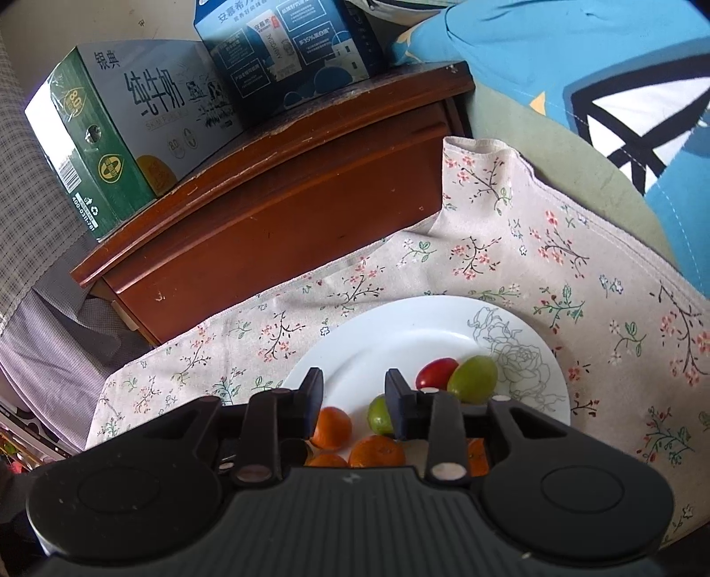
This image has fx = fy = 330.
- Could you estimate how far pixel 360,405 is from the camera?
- around 0.228 meters
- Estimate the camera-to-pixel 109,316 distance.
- around 0.502 meters
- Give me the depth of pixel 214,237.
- around 0.320 meters
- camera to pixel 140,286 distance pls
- around 0.342 meters
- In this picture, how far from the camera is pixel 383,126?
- around 0.274 meters
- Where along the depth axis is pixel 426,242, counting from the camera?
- around 0.314 meters
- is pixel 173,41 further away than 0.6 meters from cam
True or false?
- false
